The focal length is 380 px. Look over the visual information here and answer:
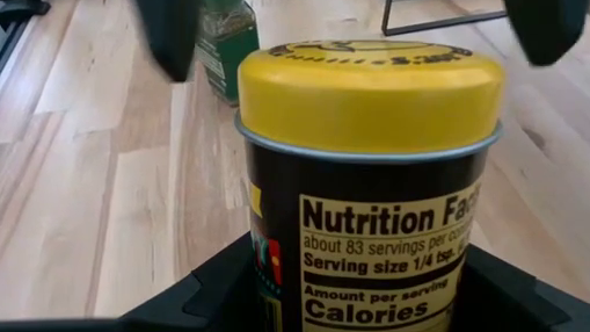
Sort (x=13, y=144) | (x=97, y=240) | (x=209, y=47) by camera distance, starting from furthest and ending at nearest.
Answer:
(x=13, y=144)
(x=209, y=47)
(x=97, y=240)

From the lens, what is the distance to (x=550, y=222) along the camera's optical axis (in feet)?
0.861

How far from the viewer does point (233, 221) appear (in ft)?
0.925

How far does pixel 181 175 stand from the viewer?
31.5 centimetres

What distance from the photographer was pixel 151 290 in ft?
0.819

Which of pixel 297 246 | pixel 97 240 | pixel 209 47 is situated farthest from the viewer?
pixel 209 47

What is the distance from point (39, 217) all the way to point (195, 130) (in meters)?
0.138

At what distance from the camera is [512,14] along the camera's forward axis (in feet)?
0.266

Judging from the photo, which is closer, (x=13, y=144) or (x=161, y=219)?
(x=161, y=219)

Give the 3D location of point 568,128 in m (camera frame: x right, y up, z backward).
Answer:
(0.248, 0.034, -0.326)

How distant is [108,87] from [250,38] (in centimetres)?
17.2

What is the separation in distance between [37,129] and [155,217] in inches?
6.77

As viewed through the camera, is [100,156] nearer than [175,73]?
No

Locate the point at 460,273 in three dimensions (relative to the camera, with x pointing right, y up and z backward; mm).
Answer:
(34, -22, -75)

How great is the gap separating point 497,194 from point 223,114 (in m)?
0.251

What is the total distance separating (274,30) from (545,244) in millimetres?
366

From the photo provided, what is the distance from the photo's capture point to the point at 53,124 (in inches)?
14.54

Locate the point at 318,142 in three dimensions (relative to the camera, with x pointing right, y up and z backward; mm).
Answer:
(3, 3, -56)

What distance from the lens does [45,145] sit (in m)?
0.350

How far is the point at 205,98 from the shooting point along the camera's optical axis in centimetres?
38.3

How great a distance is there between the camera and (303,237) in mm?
63

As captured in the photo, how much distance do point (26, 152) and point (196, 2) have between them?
337mm
